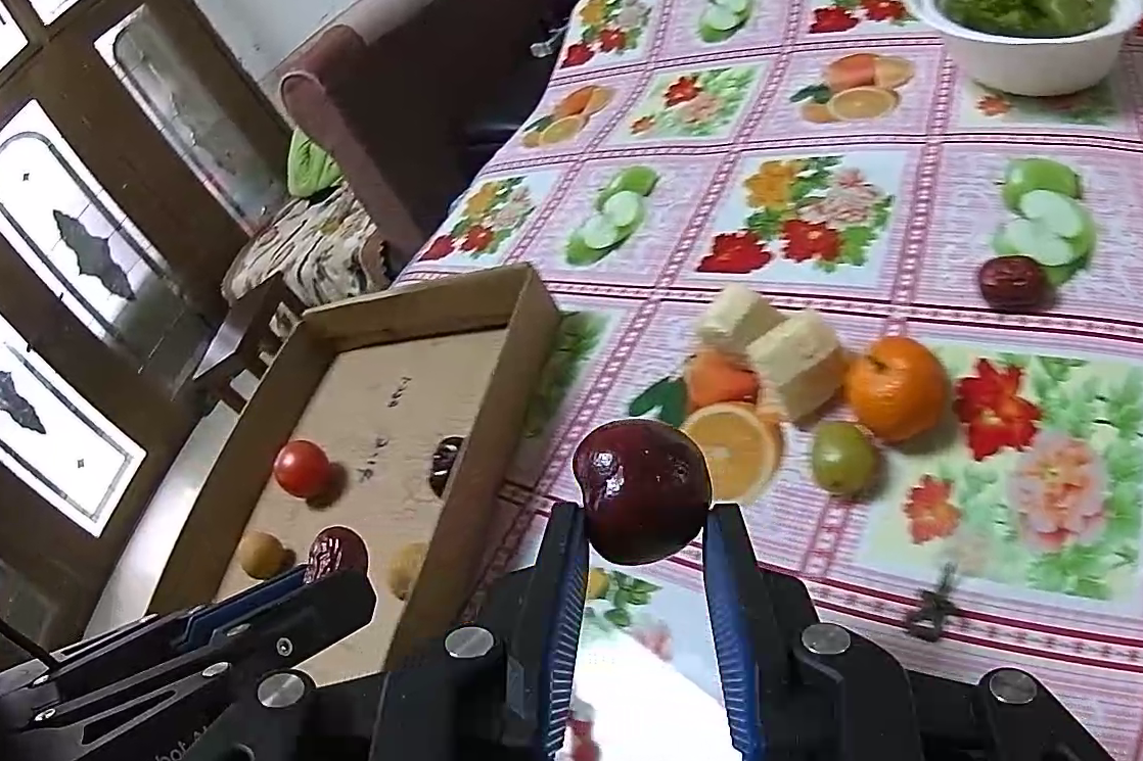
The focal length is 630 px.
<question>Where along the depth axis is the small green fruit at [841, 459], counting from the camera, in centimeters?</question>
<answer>19.9</answer>
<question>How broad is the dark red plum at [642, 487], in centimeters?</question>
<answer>2.5</answer>
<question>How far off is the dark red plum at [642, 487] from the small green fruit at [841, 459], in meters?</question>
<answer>0.106</answer>
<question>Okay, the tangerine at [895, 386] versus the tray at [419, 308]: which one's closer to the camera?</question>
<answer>tangerine</answer>
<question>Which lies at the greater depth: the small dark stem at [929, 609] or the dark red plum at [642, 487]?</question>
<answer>small dark stem</answer>
